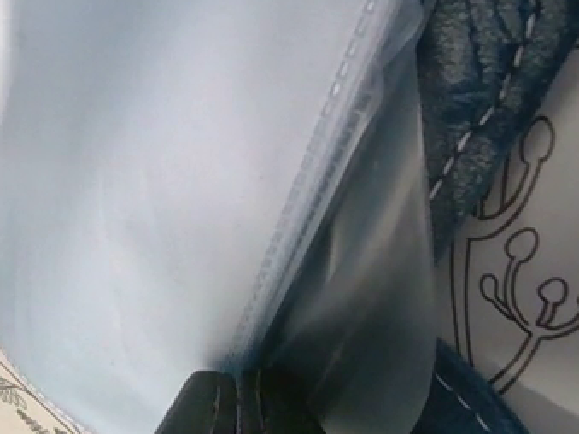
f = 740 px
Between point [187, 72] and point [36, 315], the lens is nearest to point [187, 72].
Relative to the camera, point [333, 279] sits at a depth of 3.1 inches.
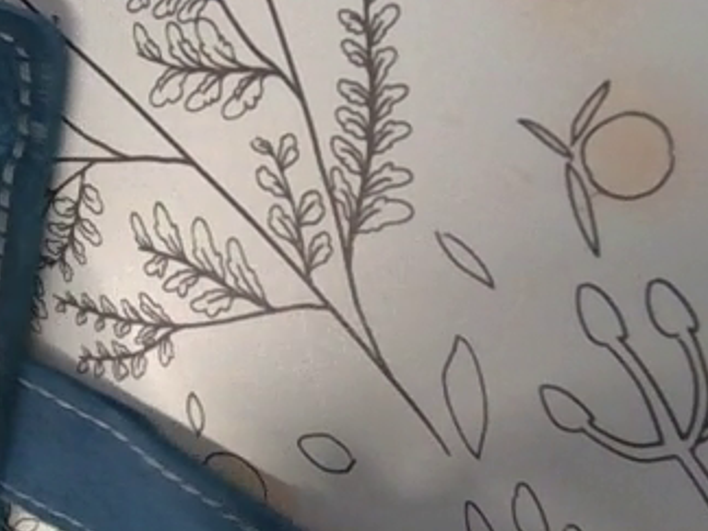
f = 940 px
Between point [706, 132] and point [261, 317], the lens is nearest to point [706, 132].
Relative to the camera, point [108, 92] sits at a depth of 3.8 inches.
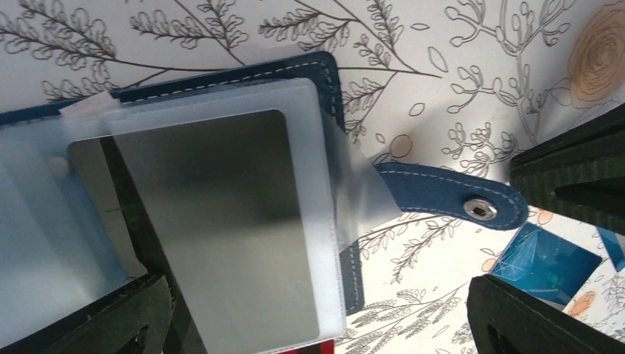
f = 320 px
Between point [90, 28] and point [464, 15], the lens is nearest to point [90, 28].
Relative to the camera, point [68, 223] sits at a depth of 3.1 inches.
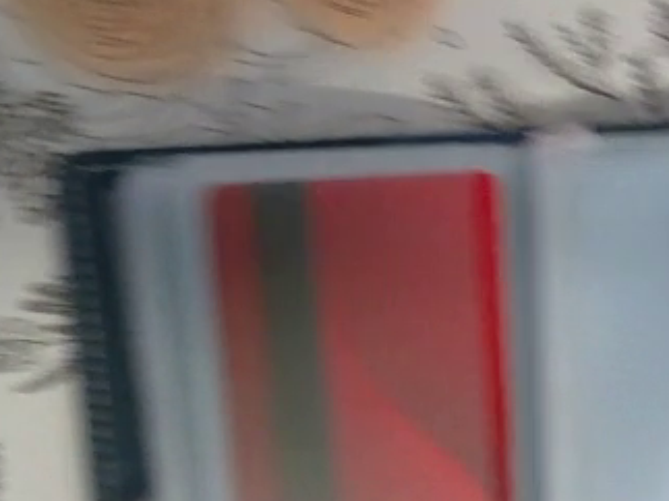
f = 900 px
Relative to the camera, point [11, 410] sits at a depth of 6.6 inches.
